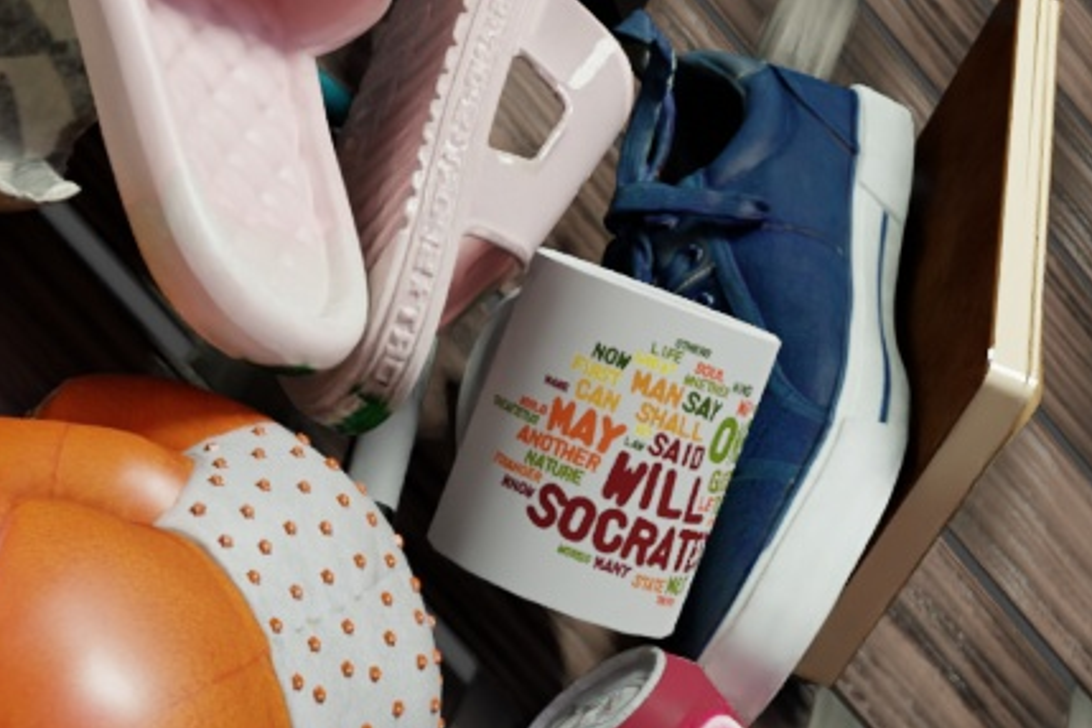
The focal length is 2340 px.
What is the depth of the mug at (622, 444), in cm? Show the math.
Edge pixels: (652, 285), (532, 604)
Real size across the line of sight ≈ 10.0 cm
Apparent size = √((652 - 532)² + (604 - 285)²) = 341 px
Depth = focal length × real size / apparent size = 2340 × 10.0 / 341 = 68.6 cm
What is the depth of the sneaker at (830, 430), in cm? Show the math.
Edge pixels: (763, 60), (745, 715)
Real size across the line of sight ≈ 21.9 cm
Apparent size = √((763 - 745)² + (715 - 60)²) = 655 px
Depth = focal length × real size / apparent size = 2340 × 21.9 / 655 = 78.2 cm
